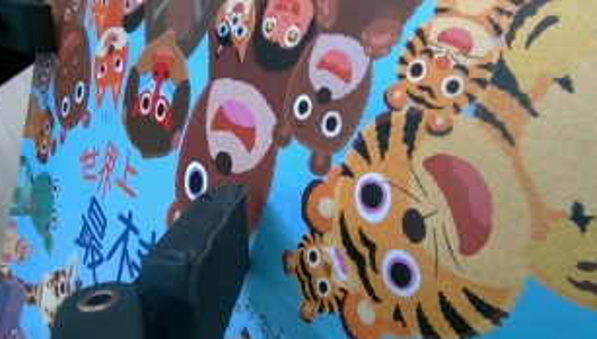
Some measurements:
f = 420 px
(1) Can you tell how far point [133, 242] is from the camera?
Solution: Around 6.2 inches.
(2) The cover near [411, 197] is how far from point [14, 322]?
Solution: Around 9.2 inches.
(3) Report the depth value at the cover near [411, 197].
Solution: Around 3.0 inches.
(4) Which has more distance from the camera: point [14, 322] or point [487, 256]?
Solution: Point [14, 322].
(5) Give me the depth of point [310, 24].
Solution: Around 3.7 inches.
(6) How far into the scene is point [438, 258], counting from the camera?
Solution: Around 2.9 inches.
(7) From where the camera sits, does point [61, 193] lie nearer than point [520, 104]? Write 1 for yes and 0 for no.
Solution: 0
